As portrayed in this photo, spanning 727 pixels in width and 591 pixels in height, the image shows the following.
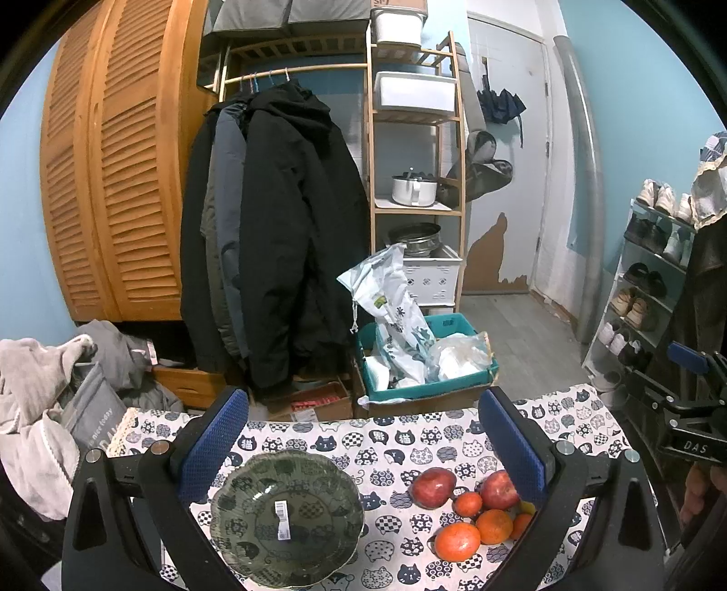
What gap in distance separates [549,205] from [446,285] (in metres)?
1.34

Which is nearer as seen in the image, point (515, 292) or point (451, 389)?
point (451, 389)

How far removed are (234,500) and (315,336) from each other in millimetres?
475

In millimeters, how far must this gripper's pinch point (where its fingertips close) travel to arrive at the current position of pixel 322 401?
784

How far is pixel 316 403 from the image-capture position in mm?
854

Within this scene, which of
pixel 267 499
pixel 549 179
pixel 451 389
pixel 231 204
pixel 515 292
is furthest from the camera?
pixel 515 292

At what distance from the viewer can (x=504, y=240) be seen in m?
1.65

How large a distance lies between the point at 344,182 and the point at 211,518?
0.89 metres

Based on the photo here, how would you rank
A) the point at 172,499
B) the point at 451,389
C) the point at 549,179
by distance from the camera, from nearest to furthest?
1. the point at 172,499
2. the point at 451,389
3. the point at 549,179

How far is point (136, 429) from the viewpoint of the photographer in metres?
0.42

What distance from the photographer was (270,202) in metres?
0.55

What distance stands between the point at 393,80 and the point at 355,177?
344mm

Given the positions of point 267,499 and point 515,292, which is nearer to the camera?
point 267,499

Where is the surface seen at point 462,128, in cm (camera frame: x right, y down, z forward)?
(31.1, -55.0, 69.3)

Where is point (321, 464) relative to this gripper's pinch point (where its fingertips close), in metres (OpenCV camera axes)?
(-0.063, 0.214, 0.258)

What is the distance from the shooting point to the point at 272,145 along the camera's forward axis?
52.2cm

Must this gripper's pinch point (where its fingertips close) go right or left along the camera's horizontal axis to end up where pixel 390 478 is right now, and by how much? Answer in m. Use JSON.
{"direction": "right", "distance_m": 0.048}

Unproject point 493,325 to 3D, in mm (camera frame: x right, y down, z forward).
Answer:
(763, 109, 1485)

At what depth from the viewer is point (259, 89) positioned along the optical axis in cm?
63.7

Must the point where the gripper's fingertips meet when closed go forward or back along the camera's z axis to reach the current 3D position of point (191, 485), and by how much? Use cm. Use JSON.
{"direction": "back", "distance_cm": 6.9}

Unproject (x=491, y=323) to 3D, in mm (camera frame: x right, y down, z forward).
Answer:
(761, 97, 1506)

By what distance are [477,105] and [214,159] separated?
0.84 meters

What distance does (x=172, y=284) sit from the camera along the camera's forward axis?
66.8 cm

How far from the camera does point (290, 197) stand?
57.1 centimetres

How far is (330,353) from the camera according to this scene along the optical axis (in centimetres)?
76.9

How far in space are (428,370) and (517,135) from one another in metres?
1.59
